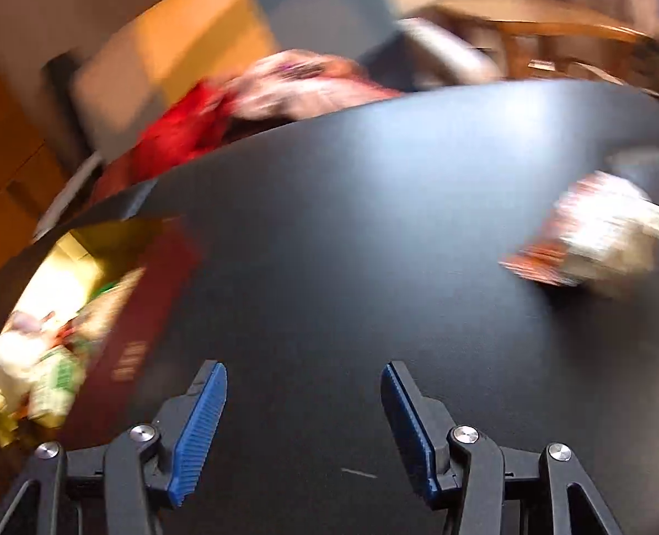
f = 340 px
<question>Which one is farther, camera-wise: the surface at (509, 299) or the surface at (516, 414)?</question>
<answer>the surface at (509, 299)</answer>
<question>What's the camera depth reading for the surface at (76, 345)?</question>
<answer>around 24.9cm</answer>
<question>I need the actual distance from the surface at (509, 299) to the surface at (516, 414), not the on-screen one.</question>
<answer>around 7.7cm</answer>
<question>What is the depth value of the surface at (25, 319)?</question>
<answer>around 24.7cm</answer>
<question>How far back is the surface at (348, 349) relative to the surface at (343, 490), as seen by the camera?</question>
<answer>around 5.8cm</answer>
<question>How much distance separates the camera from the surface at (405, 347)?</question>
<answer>around 20.2cm</answer>
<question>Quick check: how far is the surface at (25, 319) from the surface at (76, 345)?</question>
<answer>around 8.4cm</answer>
